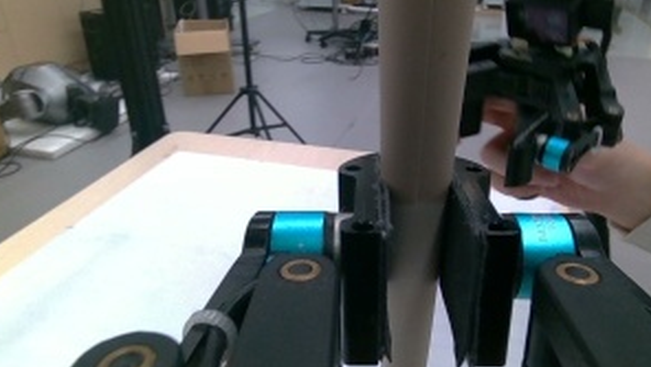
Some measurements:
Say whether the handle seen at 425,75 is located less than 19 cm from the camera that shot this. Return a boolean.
true
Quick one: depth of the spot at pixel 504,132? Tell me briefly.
32.4 cm from the camera.
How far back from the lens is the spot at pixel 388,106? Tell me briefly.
About 8.5 cm.
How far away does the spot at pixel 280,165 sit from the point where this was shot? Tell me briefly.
63.4 cm.
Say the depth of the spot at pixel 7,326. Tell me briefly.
About 39.7 cm from the camera.
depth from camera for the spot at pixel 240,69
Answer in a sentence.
It's about 315.7 cm away.
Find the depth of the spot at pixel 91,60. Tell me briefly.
297.8 cm, roughly.
